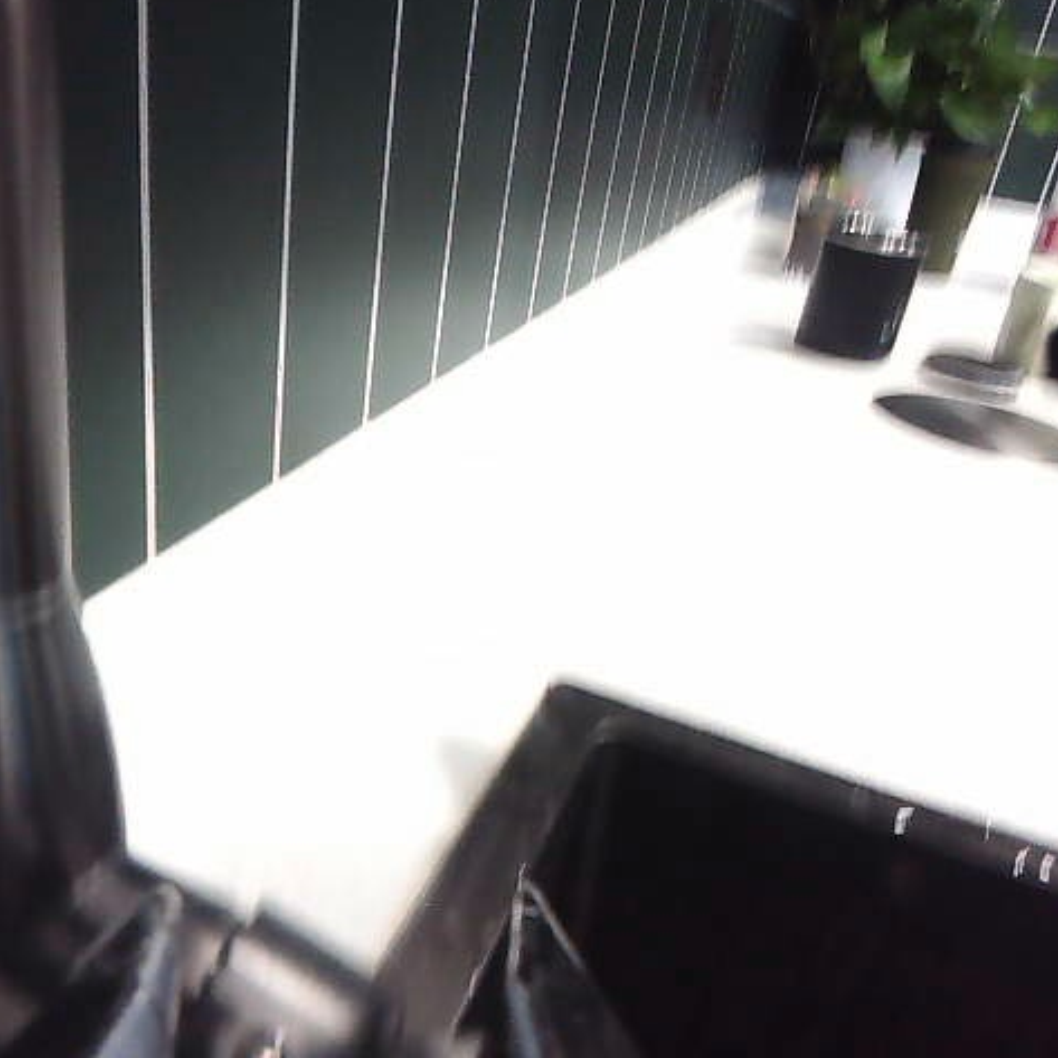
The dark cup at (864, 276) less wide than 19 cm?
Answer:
yes
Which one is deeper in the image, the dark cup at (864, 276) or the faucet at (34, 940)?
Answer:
the dark cup
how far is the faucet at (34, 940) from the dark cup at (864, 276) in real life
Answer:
approximately 836 mm
